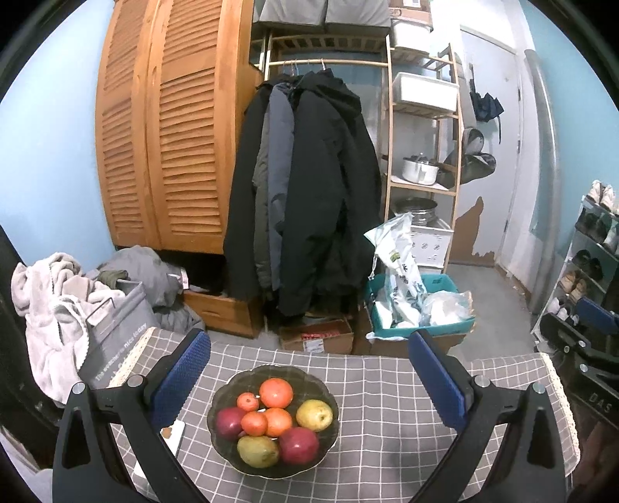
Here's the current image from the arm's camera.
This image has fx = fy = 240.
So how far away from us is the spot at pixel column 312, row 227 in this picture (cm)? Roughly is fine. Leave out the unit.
63
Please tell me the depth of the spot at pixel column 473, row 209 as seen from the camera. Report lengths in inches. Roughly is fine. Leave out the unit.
58
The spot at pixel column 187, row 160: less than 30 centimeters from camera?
no
